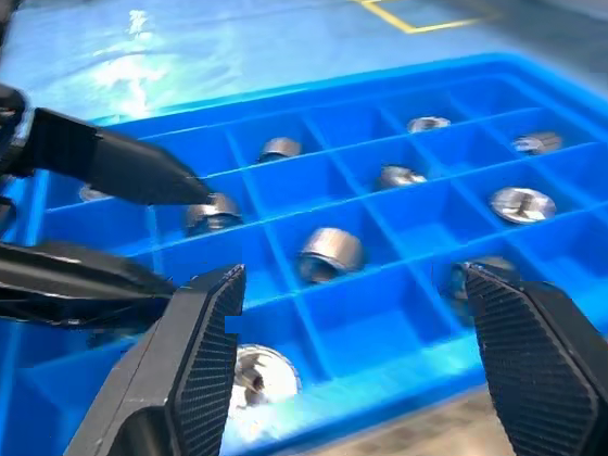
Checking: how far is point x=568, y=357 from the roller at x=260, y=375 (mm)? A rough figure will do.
That's roughly 129 millimetres.

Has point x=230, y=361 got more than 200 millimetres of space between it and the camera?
no

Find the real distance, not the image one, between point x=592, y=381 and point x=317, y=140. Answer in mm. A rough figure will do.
Best guess: 236 millimetres.

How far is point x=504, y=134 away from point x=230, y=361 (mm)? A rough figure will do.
I get 265 millimetres.

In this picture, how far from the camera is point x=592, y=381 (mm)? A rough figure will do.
That's 61 millimetres.

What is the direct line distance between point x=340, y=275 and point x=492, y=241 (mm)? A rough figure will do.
Roughly 76 millimetres in a straight line.

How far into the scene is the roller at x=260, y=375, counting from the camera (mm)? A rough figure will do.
Close to 173 millimetres.

